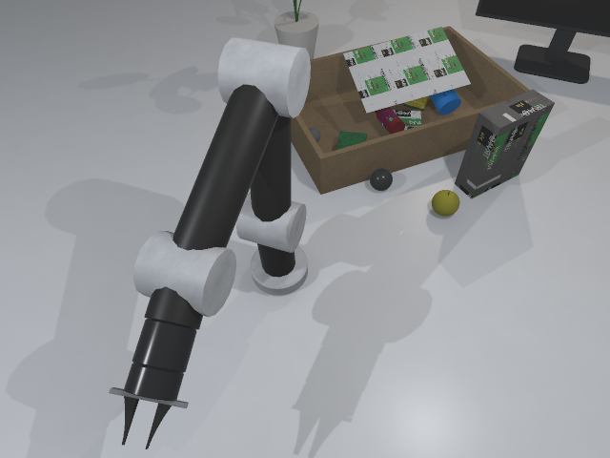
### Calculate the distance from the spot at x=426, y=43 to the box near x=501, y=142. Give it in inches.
18.0

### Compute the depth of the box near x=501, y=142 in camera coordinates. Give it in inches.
35.9

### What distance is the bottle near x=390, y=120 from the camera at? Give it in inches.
44.1

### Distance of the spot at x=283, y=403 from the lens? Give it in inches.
29.8

